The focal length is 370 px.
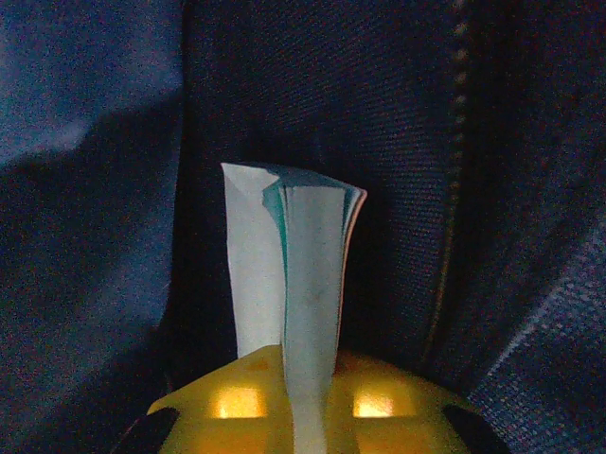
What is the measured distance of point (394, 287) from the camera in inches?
3.24

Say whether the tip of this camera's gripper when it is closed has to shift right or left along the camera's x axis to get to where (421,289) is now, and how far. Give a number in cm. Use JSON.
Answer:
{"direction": "right", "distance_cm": 2.3}

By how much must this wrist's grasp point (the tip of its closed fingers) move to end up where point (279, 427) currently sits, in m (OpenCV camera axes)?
(-0.006, -0.002, -0.031)

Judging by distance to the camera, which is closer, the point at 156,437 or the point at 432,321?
the point at 156,437

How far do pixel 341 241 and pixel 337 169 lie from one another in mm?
27

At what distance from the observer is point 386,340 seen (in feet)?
0.286

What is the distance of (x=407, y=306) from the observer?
0.263ft

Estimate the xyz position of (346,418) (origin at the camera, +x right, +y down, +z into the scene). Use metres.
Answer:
(0.007, 0.031, 0.062)

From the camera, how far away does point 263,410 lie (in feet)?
0.214

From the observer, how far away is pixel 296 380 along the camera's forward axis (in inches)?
2.86

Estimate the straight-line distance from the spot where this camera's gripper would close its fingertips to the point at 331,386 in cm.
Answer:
2.0

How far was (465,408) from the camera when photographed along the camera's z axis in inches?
2.47

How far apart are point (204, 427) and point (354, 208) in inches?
1.77

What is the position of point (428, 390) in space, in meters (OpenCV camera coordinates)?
(0.023, 0.030, 0.069)

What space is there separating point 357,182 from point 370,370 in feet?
0.134

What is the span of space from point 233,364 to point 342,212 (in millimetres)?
42

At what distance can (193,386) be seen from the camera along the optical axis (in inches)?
2.81

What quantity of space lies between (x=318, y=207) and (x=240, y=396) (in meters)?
0.039

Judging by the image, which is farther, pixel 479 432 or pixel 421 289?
pixel 421 289

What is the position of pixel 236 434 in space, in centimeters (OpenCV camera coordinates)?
(-1.1, 3.2, 5.8)

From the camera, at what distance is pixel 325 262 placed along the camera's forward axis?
69mm

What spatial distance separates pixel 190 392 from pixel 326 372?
0.086ft

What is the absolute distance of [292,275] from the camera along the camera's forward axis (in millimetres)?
69
